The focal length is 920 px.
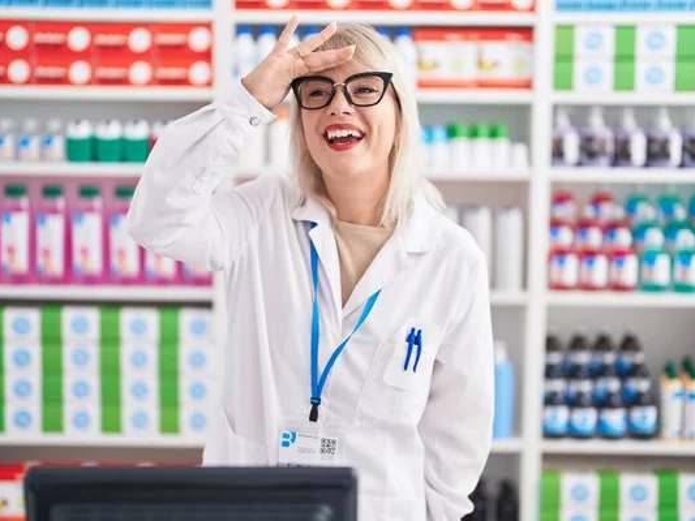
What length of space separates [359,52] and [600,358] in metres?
2.26

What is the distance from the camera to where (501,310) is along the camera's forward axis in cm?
391

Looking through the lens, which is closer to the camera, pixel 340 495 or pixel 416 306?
pixel 340 495

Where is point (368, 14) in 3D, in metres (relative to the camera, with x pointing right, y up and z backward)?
(0.08, 0.91, -3.40)

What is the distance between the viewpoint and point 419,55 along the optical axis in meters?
3.45

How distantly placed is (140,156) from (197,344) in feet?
2.43

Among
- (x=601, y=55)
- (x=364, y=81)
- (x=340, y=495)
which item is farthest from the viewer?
(x=601, y=55)

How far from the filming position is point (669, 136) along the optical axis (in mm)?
3446

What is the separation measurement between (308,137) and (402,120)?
19 cm

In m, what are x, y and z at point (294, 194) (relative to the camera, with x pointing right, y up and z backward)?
(-0.11, 0.13, -1.85)

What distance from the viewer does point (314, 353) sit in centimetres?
169

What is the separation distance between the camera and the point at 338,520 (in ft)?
2.73

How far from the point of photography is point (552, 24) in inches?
134

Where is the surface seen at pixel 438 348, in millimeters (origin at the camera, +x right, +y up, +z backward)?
(173, -167, -1745)

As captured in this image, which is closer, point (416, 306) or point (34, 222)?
point (416, 306)

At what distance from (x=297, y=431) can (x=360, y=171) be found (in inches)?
19.3

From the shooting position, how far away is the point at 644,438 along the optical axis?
356cm

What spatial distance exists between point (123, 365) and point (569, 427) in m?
1.73

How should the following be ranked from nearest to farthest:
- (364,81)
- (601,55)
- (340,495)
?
(340,495) → (364,81) → (601,55)

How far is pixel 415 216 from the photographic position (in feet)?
5.86

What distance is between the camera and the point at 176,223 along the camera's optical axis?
5.21 feet

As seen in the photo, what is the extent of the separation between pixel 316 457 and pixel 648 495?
2253 millimetres

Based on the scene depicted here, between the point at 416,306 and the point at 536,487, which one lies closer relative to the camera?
the point at 416,306
